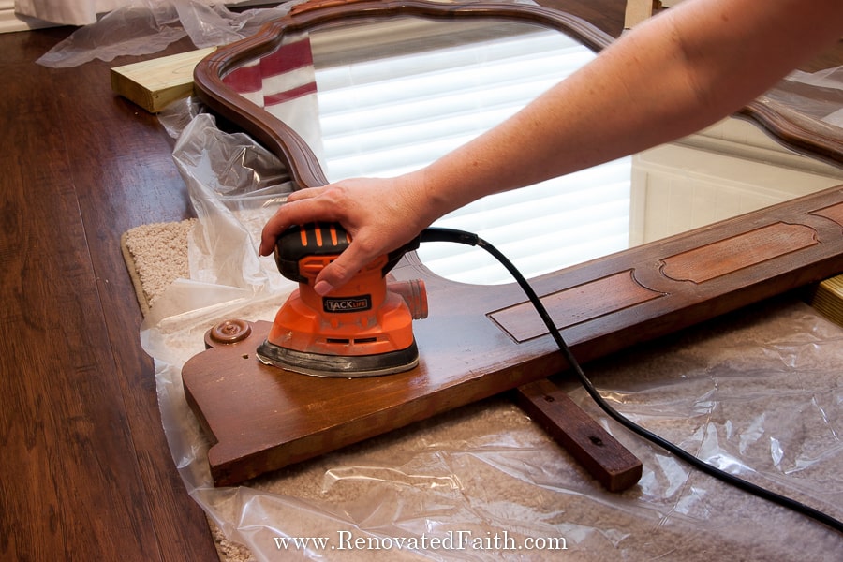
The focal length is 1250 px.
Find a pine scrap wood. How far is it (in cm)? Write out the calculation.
Pixel: (157, 79)
Opposite edges: (114, 92), (215, 48)
Span in the image = √((215 - 114)² + (92 - 48)²) = 110 px
Physical span ≈ 15.7 cm
Distance = focal length × physical span / span in the image = 1250 × 15.7 / 110 = 178.4 cm
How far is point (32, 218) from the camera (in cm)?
142.4
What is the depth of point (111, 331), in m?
1.189
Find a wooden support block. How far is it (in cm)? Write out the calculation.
Pixel: (580, 435)
Opposite edges: (524, 384), (634, 484)
Span in the image = √((634 - 524)² + (484 - 384)²) = 149 px
Physical span ≈ 12.0 cm
Distance = focal length × physical span / span in the image = 1250 × 12.0 / 149 = 100.7 cm
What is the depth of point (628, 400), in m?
1.060
